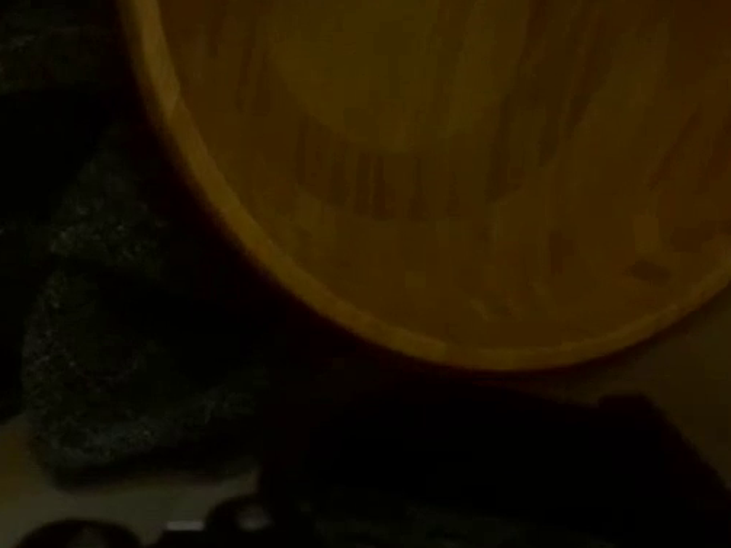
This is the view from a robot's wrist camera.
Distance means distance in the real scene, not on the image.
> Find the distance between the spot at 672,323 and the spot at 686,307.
1.1 cm
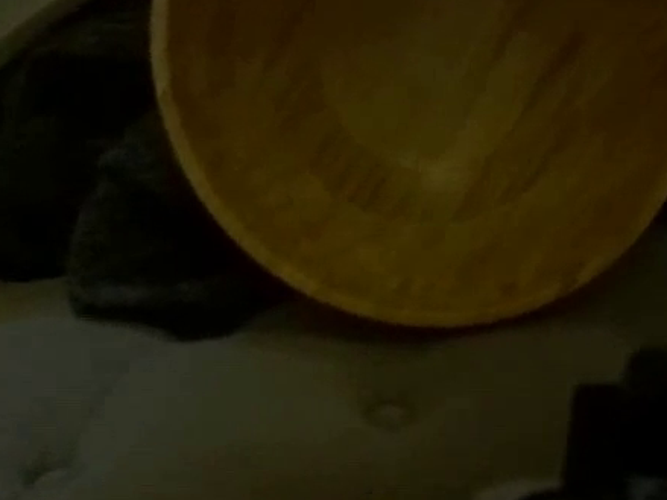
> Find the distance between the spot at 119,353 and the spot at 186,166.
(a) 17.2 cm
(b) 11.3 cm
b
